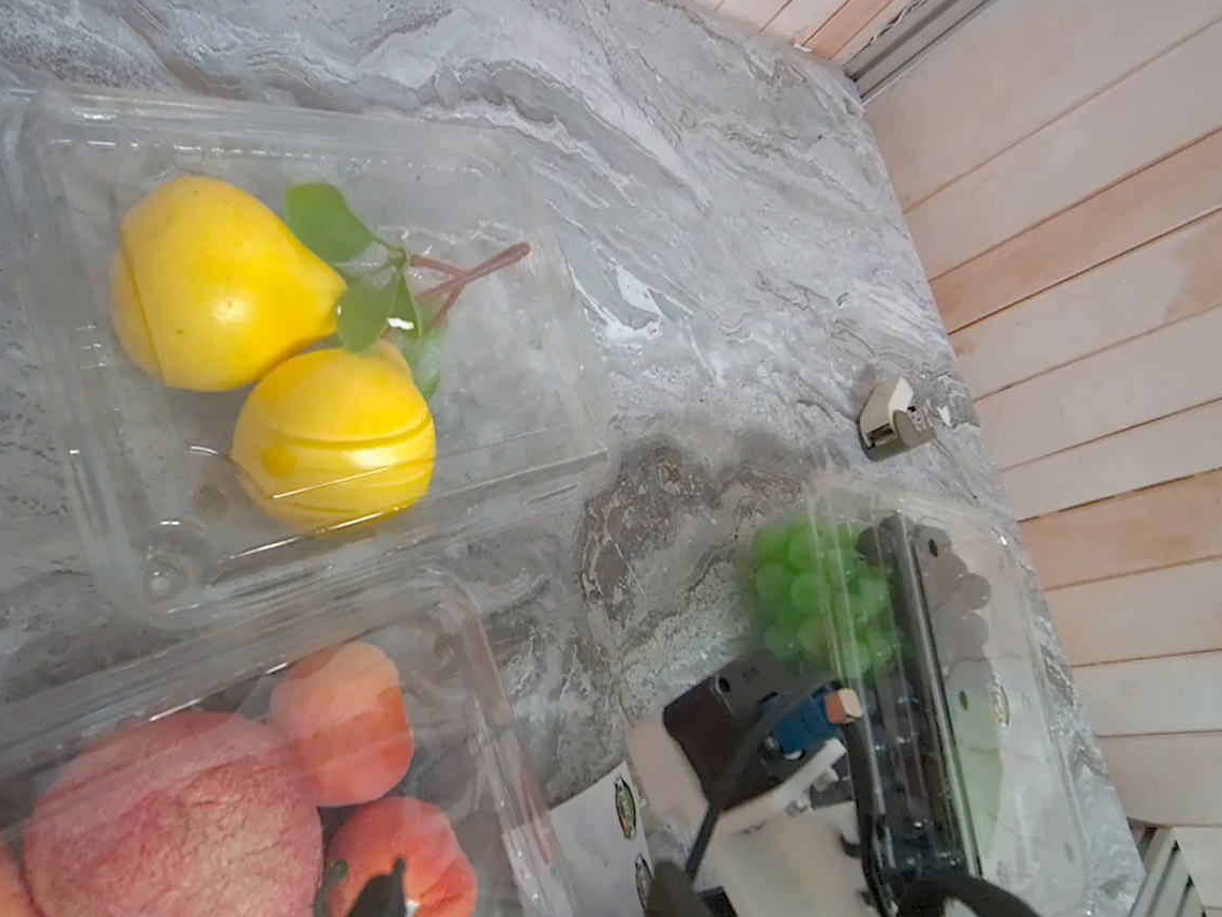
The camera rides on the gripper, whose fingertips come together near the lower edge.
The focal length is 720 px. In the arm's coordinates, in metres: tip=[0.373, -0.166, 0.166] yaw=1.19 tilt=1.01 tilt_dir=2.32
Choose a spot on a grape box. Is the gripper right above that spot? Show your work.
Grape box: at (949, 678)
Where the gripper would land: (289, 863)
Error right in the picture ≈ 0.291 m
Error up in the picture ≈ 0.064 m
Picture right, in the arm's axes = (cos(yaw), sin(yaw)) = (cos(1.19), sin(1.19)) = (0.372, 0.928)
Picture up, in the arm's axes = (-sin(yaw), cos(yaw)) = (-0.928, 0.372)
Move = error right * picture right + error up * picture up = 0.291 * (0.372, 0.928) + 0.064 * (-0.928, 0.372) = (0.049, 0.294) m
New position = tip + move = (0.373, -0.166) + (0.049, 0.294) = (0.422, 0.128) m
Distance to move = sqrt(0.049^2 + 0.294^2) = 0.298 m
Lined up (within 0.02 m)? 0.298 >= 0.02, so no
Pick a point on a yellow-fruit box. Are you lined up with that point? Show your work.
Yellow-fruit box: at (292, 352)
Where the gripper would land: (289, 863)
Error right in the picture ≈ -0.013 m
Error up in the picture ≈ 0.129 m
Picture right, in the arm's axes = (cos(yaw), sin(yaw)) = (cos(1.19), sin(1.19)) = (0.372, 0.928)
Picture up, in the arm's axes = (-sin(yaw), cos(yaw)) = (-0.928, 0.372)
Move = error right * picture right + error up * picture up = -0.013 * (0.372, 0.928) + 0.129 * (-0.928, 0.372) = (-0.125, 0.036) m
New position = tip + move = (0.373, -0.166) + (-0.125, 0.036) = (0.248, -0.130) m
Distance to move = sqrt((-0.125)^2 + 0.036^2) = 0.130 m
Lined up (within 0.02 m)? 0.130 >= 0.02, so no
